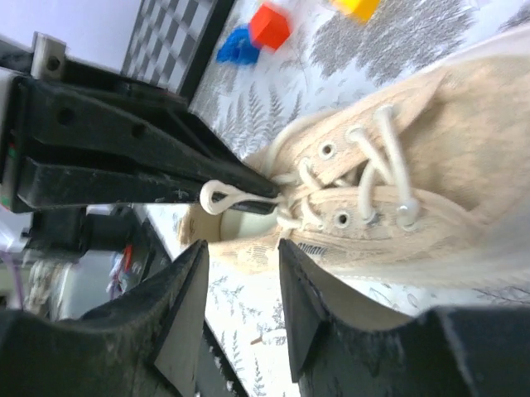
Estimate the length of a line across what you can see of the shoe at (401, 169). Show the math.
Actual span ≈ 9.0 cm
Endpoints: (375, 93), (442, 285)
Span in pixels = √((442 - 375)² + (285 - 93)²) = 203 px
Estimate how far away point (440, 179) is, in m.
0.153
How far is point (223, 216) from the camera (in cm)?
25.0
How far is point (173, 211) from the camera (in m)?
0.458
